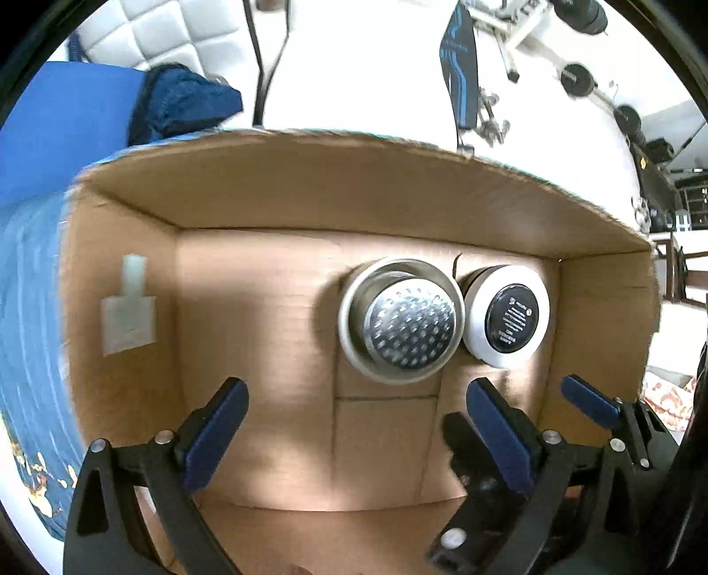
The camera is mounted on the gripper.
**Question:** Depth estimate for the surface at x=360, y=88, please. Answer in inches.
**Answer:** 16.7 in

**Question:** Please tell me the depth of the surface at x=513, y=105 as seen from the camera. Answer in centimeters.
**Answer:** 85.4 cm

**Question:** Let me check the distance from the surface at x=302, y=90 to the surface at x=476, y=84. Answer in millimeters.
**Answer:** 687 mm

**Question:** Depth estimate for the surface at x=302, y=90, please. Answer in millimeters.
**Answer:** 410 mm

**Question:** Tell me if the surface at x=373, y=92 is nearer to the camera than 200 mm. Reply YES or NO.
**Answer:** NO

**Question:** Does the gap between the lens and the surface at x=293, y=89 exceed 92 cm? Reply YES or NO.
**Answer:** NO

